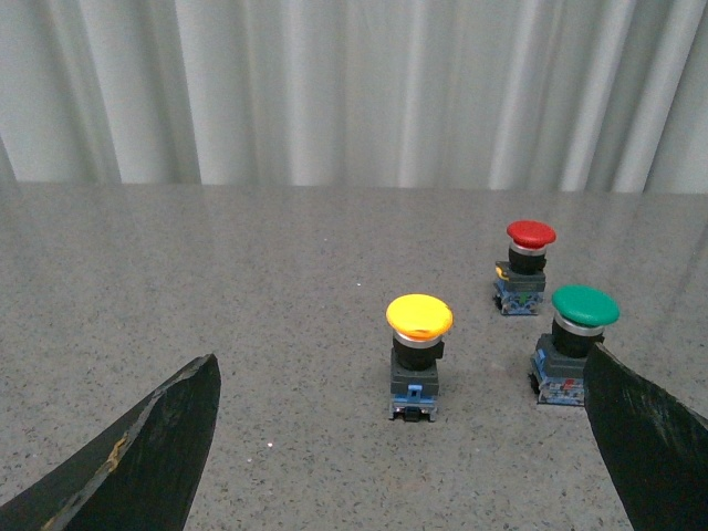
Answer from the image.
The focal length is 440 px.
Between the spot at (310, 445) and the red-capped switch located at (524, 267), the greater distance from the camera belongs to the red-capped switch located at (524, 267).
Between the green-capped switch located at (573, 344) and the spot at (153, 89), the greater distance from the camera belongs to the spot at (153, 89).
Between the yellow button located at (419, 353) and the spot at (652, 35), the greater distance from the camera belongs to the spot at (652, 35).
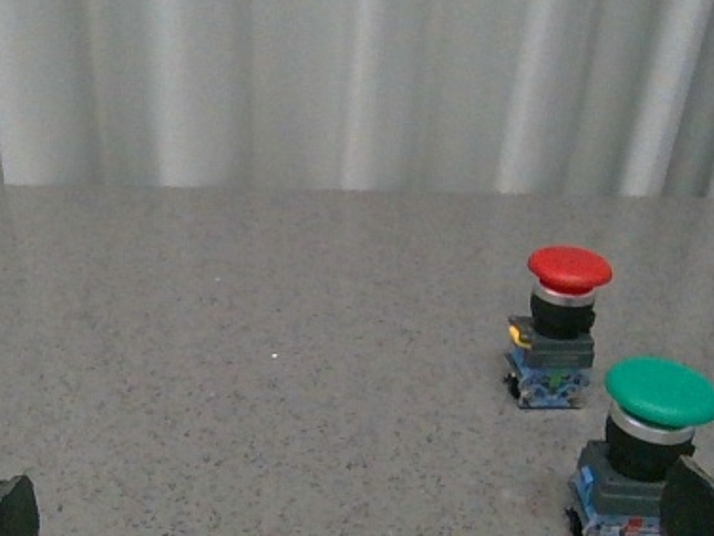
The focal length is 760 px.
Between the spot at (321, 311) and the green switch located at (660, 400), the greater distance from the camera belongs to the spot at (321, 311).
Between the spot at (374, 63) and the spot at (146, 421), the greater distance from the camera belongs to the spot at (374, 63).
Between the spot at (156, 78) and the spot at (709, 506), the greater distance from the camera belongs to the spot at (156, 78).
